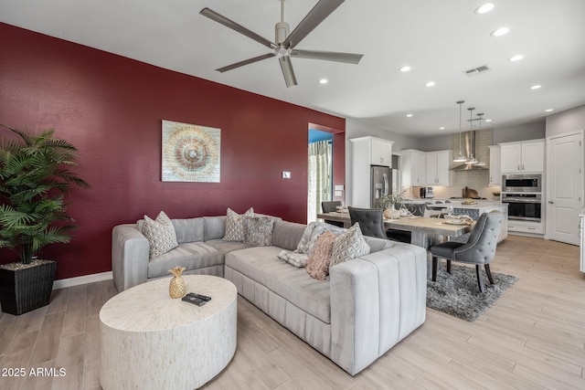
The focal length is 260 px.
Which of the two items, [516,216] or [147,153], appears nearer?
[147,153]

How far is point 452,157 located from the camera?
25.9 ft

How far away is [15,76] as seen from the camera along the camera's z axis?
2781mm

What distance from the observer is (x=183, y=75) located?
12.7 ft

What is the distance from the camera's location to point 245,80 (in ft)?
13.5

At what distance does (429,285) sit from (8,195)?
4.61 meters

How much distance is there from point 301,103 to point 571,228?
244 inches

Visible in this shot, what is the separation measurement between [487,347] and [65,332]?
11.0 ft

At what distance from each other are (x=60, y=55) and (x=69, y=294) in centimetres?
273

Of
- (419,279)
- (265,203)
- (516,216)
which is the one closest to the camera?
(419,279)

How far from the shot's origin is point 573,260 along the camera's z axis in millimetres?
4262

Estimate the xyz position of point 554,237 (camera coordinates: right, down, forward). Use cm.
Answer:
(579, 93, 576)

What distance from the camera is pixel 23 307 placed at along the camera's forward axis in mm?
2422

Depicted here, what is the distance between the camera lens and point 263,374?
1674 millimetres

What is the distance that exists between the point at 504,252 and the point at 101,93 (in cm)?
688

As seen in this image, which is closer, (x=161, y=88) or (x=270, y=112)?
(x=161, y=88)

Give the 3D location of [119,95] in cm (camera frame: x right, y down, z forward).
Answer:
(-225, -130, 338)

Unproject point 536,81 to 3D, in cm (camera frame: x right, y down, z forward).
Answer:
(380, -177, 406)

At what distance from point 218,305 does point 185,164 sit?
8.91 ft

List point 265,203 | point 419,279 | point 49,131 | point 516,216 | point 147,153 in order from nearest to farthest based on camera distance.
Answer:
point 419,279 < point 49,131 < point 147,153 < point 265,203 < point 516,216

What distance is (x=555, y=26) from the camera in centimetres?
264

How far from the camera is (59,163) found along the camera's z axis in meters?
2.90

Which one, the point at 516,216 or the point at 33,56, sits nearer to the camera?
the point at 33,56
